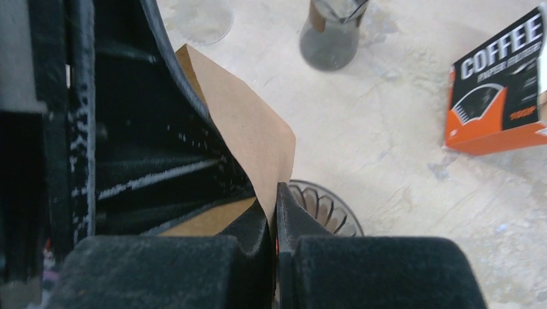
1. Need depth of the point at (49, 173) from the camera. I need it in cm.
Around 6.5 centimetres
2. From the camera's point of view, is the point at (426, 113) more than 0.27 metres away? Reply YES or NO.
YES
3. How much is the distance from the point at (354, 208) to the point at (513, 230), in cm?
Around 22.0 centimetres
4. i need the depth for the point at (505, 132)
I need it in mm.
Around 306 millimetres
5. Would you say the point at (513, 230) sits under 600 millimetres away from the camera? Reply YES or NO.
YES
